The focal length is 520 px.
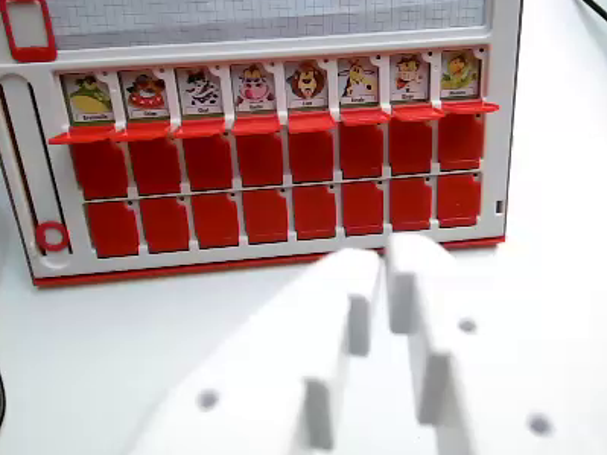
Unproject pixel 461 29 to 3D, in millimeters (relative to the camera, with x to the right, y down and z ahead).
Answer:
(92, -115, 297)

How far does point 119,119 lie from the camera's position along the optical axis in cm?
30.6

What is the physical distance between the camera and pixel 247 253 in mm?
342

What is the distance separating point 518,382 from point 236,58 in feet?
0.87

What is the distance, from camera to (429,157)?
1.061 ft

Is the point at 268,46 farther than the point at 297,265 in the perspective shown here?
No

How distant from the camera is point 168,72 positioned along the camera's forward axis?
298mm

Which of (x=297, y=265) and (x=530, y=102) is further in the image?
(x=530, y=102)

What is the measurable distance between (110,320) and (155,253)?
0.05 metres

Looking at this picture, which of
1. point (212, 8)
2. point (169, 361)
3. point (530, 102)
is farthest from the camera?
point (530, 102)

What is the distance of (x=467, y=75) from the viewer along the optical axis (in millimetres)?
312

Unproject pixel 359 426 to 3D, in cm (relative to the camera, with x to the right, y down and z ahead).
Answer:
(3.2, 11.3, 30.5)

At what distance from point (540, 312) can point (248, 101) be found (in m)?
0.23

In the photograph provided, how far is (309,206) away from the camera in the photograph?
0.33m

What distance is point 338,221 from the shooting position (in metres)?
0.34

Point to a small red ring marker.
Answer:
(52, 236)

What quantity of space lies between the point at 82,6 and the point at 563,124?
1.109 feet

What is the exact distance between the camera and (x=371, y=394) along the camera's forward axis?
31.2 cm
